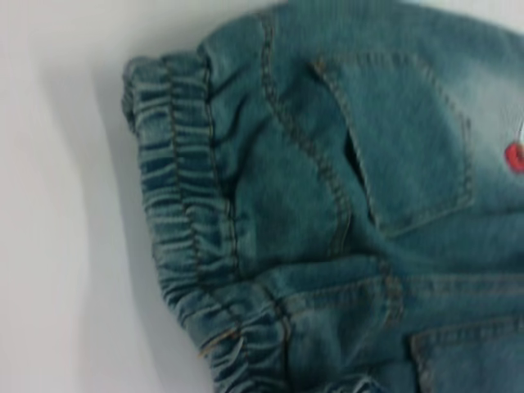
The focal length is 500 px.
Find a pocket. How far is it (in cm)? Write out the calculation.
Pixel: (408, 128)
Edge pixels: (376, 53), (439, 217)
Apparent size = sqrt((439 - 376)^2 + (217 - 53)^2) = 176 px
Actual size: about 11.8 cm
Distance from the camera = focal length * actual size / apparent size = 500 * 11.8 / 176 = 33.5 cm
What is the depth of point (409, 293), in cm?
27.2
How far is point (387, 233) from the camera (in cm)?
29.8
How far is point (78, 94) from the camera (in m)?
0.229
